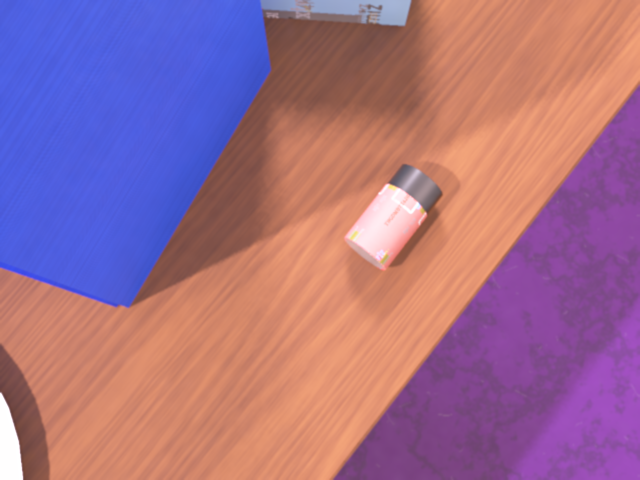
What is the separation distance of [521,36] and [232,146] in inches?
8.28

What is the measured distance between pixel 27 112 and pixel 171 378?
28.8 centimetres

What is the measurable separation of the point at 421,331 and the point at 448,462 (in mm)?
971

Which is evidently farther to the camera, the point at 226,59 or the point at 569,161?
the point at 569,161

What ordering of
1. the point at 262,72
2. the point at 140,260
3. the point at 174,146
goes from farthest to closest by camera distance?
1. the point at 262,72
2. the point at 140,260
3. the point at 174,146

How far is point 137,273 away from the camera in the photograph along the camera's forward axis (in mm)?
523

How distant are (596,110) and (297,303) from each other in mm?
239

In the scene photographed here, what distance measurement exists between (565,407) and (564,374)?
5.6cm

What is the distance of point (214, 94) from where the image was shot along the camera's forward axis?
47.8cm

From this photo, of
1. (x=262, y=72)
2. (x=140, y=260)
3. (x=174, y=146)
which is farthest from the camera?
(x=262, y=72)

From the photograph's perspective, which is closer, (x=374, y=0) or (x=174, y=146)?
(x=174, y=146)

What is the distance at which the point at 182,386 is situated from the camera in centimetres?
53.9

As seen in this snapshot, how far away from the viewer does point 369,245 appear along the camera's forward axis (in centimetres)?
52.1

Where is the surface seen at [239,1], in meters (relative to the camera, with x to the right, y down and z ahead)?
(-0.041, -0.122, 0.433)

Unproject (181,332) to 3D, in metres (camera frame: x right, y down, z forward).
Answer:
(-0.089, 0.059, 0.545)

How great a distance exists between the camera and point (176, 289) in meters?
0.549

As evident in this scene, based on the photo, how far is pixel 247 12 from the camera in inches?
17.94

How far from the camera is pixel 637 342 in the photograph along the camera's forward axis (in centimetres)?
148.3

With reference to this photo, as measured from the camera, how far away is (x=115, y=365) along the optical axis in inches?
21.31

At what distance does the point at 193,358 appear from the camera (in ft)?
1.778

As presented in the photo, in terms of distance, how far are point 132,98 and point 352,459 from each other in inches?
46.31

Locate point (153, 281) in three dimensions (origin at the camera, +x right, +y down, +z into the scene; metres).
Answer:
(-0.108, 0.027, 0.550)
